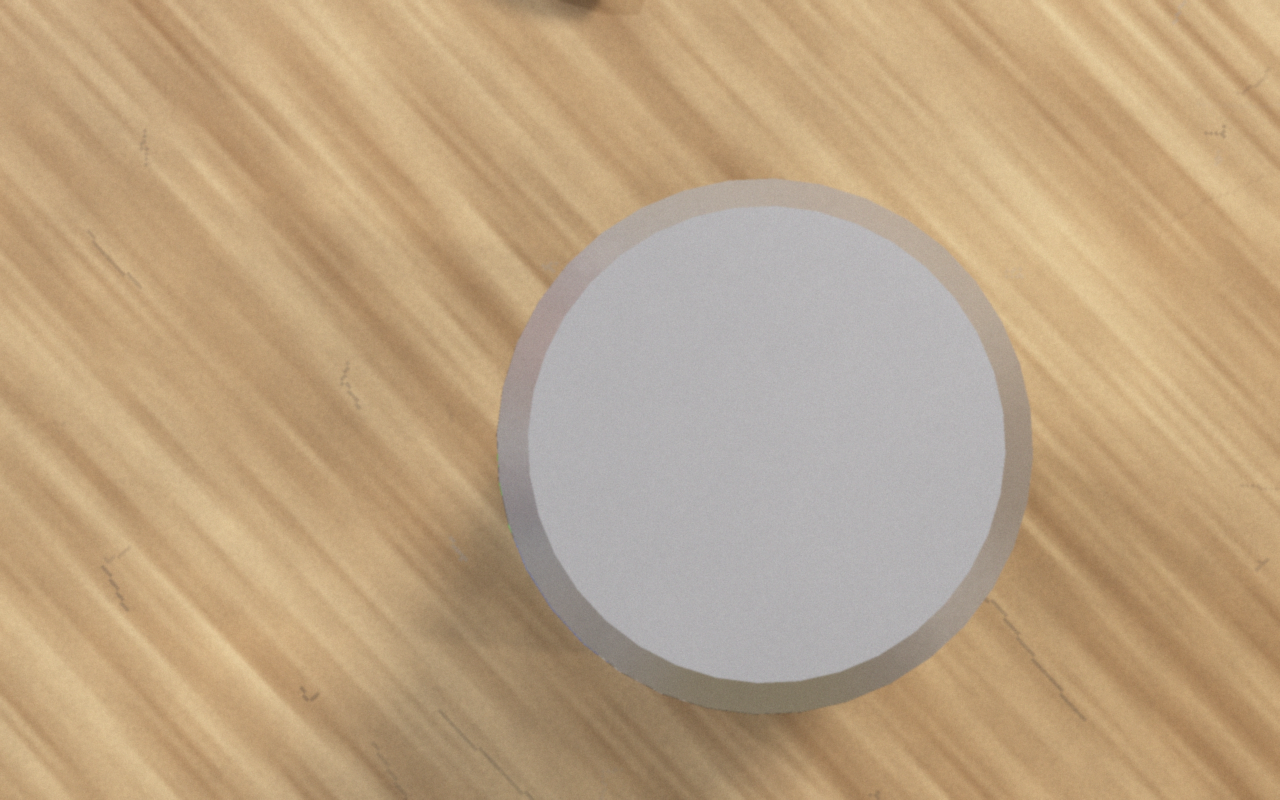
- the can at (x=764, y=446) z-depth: 292 mm
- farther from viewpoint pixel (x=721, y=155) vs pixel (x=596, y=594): Pixel (x=721, y=155)
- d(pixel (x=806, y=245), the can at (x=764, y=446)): 25 mm
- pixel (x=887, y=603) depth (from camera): 291 mm
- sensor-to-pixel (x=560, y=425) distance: 292 mm
